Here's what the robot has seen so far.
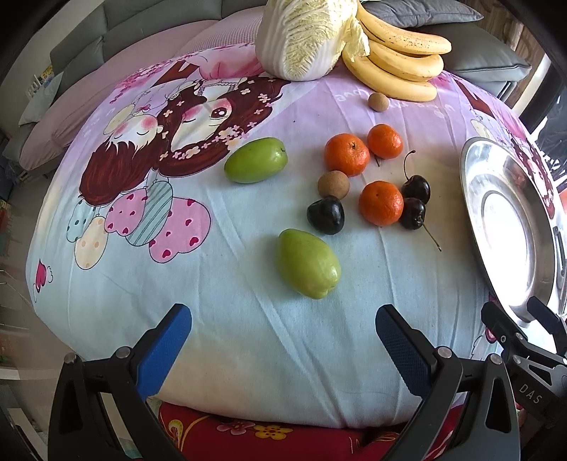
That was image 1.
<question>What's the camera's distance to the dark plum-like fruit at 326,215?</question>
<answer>6.2in.</answer>
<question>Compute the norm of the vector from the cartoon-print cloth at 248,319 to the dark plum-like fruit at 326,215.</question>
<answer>3.8in.</answer>
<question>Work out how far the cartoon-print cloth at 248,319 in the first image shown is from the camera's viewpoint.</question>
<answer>6.0in.</answer>
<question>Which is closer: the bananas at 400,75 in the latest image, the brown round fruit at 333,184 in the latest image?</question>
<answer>The brown round fruit.</answer>
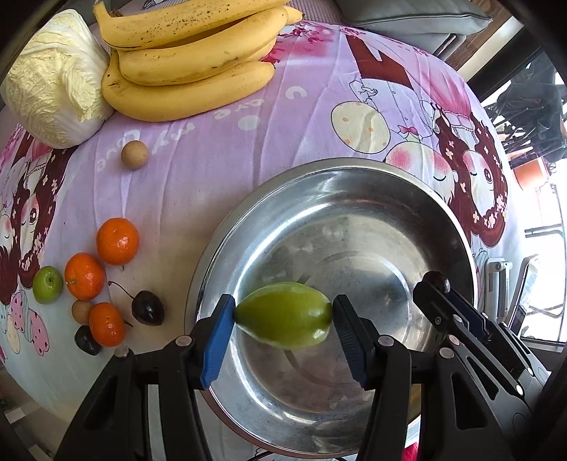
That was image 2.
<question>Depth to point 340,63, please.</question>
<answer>7.1in.</answer>
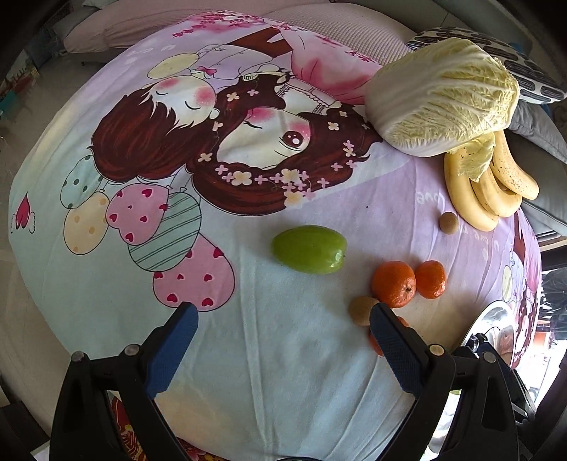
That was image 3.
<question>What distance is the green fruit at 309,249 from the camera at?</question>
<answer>5.8in.</answer>
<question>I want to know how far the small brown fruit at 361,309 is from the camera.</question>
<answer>6.1in.</answer>
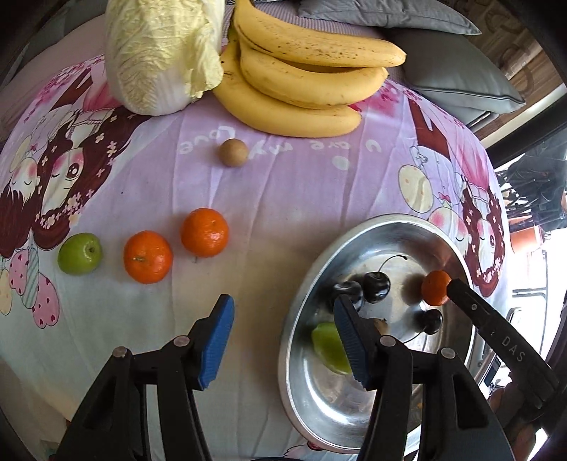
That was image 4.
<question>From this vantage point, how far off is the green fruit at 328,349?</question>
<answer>5.7in.</answer>
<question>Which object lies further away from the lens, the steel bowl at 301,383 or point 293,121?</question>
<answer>Point 293,121.</answer>
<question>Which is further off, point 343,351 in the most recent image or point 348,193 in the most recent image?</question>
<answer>Point 348,193 in the most recent image.</answer>
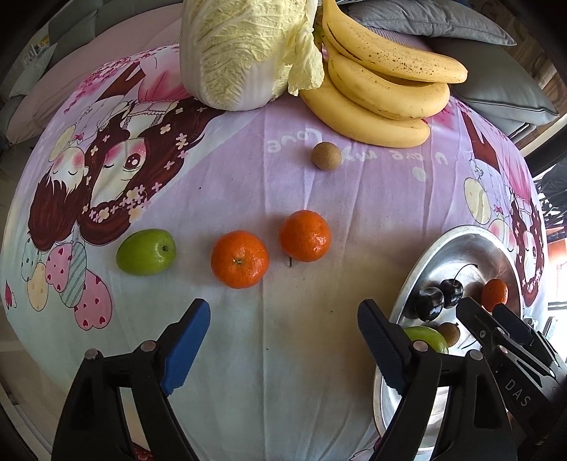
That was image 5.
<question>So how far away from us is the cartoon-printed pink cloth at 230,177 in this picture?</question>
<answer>6.9in.</answer>
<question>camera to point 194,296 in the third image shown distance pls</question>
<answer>6.0in.</answer>
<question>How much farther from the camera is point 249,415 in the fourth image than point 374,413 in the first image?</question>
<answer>0.8in.</answer>
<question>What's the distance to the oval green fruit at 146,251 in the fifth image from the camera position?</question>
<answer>5.4in.</answer>
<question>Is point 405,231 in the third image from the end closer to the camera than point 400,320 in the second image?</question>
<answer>No.</answer>
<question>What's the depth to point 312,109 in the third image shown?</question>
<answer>7.9in.</answer>
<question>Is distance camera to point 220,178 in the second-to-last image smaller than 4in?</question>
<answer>No.</answer>
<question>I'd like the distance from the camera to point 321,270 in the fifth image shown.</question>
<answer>6.5in.</answer>
